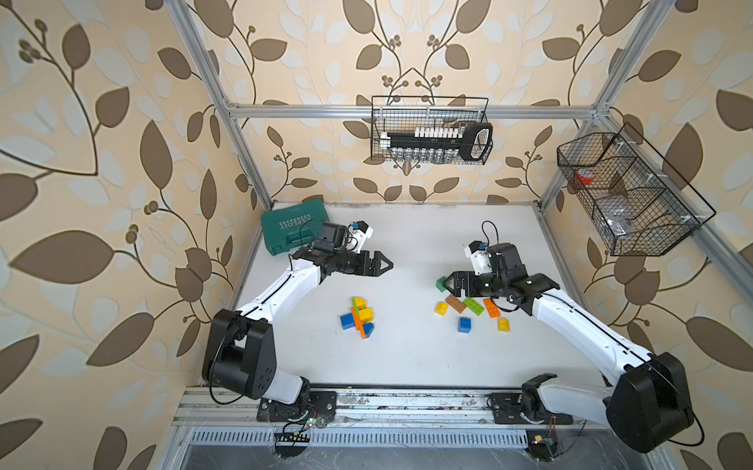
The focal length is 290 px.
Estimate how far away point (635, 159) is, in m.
0.763
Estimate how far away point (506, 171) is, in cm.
113.0
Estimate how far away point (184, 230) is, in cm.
78.3
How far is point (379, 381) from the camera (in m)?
0.795
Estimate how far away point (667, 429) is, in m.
0.406
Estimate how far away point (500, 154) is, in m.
1.074
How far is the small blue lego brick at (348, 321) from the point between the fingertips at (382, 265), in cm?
20.9
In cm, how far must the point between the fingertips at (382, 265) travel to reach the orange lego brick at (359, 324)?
19.8
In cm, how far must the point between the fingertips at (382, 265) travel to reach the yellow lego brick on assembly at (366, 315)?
17.7
